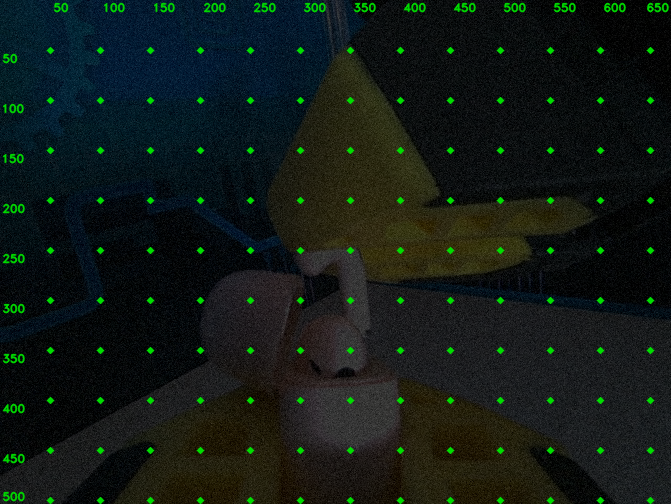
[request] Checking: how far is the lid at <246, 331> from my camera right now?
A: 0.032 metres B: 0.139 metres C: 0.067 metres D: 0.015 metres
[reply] C
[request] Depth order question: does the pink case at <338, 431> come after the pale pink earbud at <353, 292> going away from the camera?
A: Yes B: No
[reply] B
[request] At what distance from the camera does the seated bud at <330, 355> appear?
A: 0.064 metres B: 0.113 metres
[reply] A
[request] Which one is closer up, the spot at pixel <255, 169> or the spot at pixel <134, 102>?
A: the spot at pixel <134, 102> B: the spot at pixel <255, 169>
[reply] A
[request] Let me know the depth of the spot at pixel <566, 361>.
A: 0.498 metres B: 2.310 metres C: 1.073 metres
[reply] A
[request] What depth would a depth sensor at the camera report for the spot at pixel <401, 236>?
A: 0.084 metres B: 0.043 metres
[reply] A
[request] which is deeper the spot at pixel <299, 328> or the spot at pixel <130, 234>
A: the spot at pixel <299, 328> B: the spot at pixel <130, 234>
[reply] A
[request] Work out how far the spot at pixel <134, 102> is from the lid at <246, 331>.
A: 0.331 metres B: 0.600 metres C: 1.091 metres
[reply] B
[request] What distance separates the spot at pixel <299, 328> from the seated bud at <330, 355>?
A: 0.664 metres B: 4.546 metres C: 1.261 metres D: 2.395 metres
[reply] A
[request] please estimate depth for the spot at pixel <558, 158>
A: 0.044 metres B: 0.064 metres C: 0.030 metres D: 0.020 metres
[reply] B
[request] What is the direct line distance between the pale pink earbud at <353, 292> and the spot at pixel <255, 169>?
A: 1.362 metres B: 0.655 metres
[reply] B
